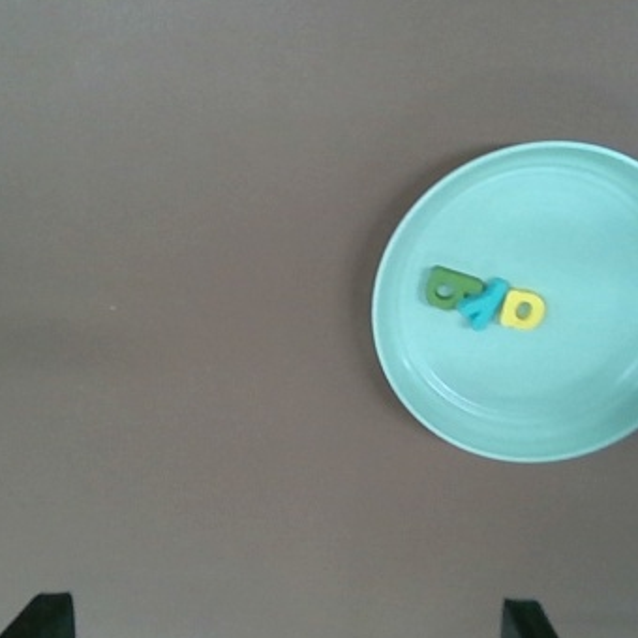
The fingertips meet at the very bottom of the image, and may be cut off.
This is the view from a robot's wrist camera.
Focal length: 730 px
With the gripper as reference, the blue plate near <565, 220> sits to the right.
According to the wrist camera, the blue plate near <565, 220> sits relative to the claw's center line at 10.5 centimetres up.
